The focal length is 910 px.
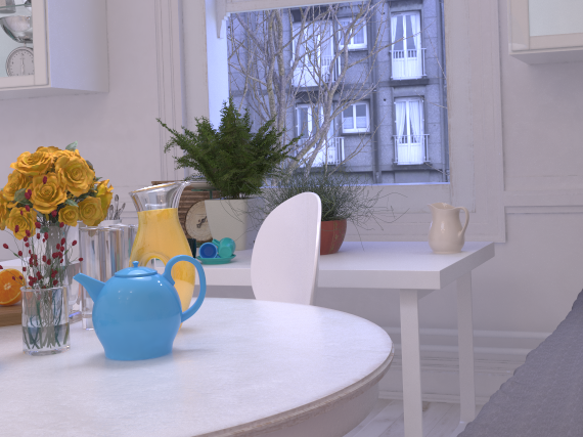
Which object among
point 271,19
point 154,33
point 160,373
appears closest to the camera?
point 160,373

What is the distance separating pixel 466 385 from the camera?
3.07 metres

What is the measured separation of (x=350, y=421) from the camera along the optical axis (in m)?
1.27

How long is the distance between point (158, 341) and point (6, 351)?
0.95 ft

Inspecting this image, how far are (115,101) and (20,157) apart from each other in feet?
7.51

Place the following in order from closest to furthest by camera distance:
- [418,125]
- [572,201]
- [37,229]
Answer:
[37,229] → [572,201] → [418,125]

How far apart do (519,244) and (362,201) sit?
2.09ft

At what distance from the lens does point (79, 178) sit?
1.71m

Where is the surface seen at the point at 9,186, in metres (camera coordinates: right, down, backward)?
(-0.52, -0.06, -1.73)

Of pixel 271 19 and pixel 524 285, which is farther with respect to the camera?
pixel 271 19

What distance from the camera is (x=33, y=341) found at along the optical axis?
1.50 m

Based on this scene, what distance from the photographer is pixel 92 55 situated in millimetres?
3839

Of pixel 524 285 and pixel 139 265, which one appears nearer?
pixel 139 265

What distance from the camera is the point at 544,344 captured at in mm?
2084

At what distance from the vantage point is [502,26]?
10.6 ft

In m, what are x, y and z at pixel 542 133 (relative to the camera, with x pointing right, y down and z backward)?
(0.91, -0.31, -3.22)

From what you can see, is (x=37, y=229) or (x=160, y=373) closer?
(x=160, y=373)

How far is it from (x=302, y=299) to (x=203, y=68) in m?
1.80

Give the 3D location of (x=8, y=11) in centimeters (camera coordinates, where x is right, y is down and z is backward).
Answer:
(-112, -82, -364)

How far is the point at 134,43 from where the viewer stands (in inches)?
153

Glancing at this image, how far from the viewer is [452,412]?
324 cm

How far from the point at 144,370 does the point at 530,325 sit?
87.9 inches

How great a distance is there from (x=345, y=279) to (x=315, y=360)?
1128 mm
